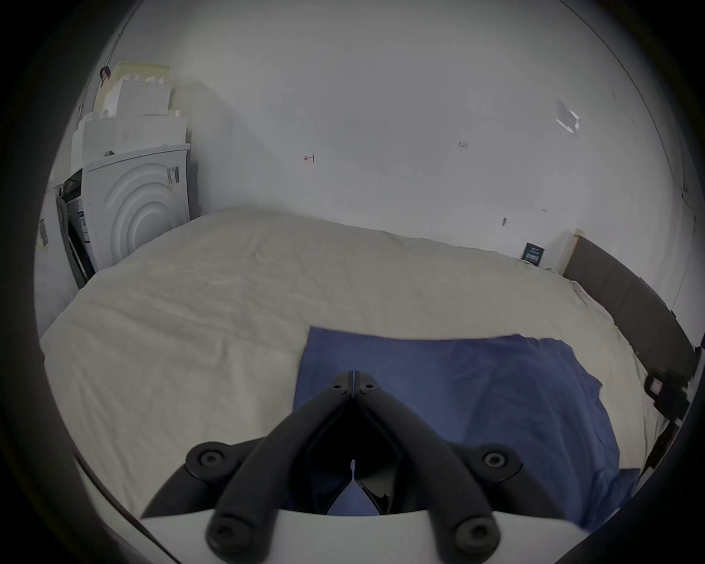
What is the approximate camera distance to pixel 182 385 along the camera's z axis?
178mm

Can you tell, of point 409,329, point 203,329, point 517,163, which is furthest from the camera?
point 517,163

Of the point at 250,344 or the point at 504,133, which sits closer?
the point at 250,344

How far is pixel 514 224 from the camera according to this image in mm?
863

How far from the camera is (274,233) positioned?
628mm

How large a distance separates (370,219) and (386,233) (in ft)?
0.392

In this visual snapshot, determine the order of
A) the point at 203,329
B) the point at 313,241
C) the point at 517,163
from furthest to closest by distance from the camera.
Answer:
the point at 517,163 > the point at 313,241 > the point at 203,329

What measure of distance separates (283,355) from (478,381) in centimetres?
28.4

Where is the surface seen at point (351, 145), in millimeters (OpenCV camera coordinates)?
(-7, -573, 751)

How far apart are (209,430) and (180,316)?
202 mm

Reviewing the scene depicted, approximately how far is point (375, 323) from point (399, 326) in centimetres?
4.2

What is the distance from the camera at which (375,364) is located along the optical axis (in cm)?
26.9

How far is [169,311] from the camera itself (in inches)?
10.37

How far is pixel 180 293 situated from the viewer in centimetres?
30.6

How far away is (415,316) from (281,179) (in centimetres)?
82.5

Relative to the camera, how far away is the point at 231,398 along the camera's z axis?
18.9cm

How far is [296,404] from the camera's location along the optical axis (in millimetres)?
203

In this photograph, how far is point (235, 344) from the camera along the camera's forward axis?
25.3 cm

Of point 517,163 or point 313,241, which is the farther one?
point 517,163

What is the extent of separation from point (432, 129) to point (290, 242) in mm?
751

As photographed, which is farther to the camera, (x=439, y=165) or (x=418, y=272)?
(x=439, y=165)

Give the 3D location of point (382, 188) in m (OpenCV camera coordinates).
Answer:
(0.126, -0.408, 0.837)

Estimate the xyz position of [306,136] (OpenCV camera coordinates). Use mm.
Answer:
(-198, -625, 733)
